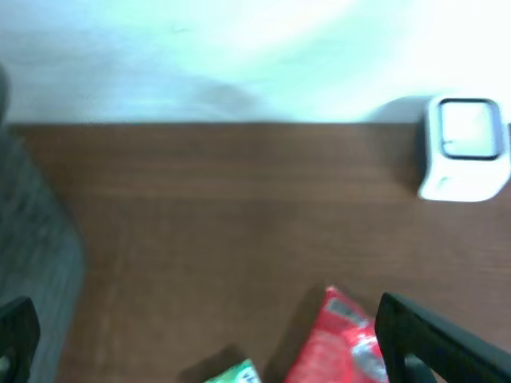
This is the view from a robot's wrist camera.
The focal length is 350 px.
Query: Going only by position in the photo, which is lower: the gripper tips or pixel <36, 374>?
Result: pixel <36, 374>
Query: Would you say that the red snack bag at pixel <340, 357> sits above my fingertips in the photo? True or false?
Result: false
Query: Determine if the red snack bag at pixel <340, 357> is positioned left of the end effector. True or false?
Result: false
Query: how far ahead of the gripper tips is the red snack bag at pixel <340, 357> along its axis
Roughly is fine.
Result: 0.17 m
